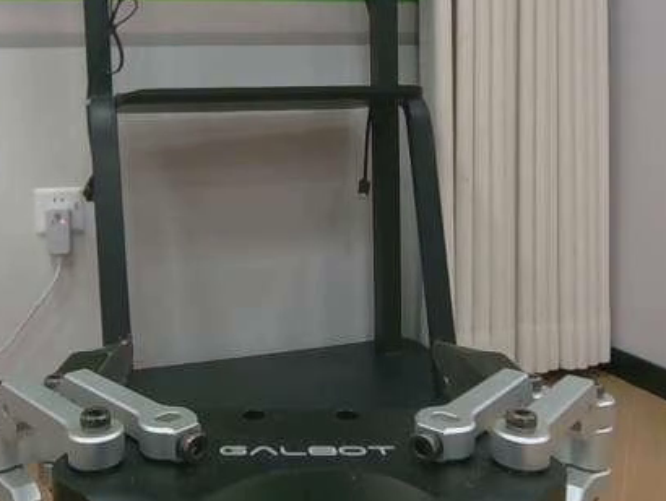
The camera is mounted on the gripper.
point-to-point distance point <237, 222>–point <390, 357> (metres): 0.40
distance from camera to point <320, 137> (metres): 1.28
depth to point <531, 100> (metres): 1.26
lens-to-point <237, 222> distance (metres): 1.26
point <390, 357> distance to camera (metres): 1.28
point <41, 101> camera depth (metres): 1.09
